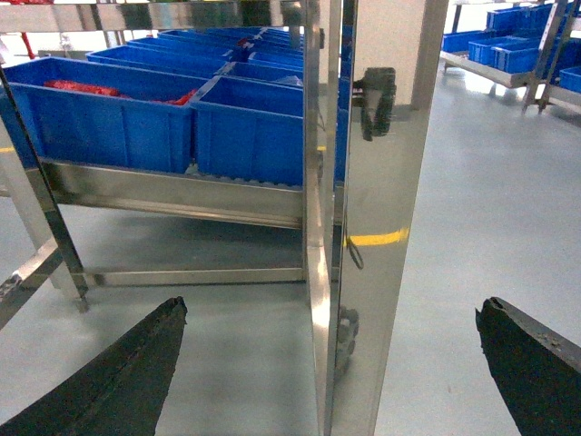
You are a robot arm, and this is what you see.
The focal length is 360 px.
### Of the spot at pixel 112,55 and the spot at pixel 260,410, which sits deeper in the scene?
the spot at pixel 112,55

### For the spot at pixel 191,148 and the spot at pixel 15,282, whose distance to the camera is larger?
the spot at pixel 191,148

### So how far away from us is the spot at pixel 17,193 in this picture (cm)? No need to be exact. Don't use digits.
seventy-seven centimetres

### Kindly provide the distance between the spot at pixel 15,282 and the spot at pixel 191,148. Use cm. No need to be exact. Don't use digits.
forty-five centimetres

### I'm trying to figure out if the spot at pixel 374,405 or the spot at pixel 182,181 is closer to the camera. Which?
the spot at pixel 374,405

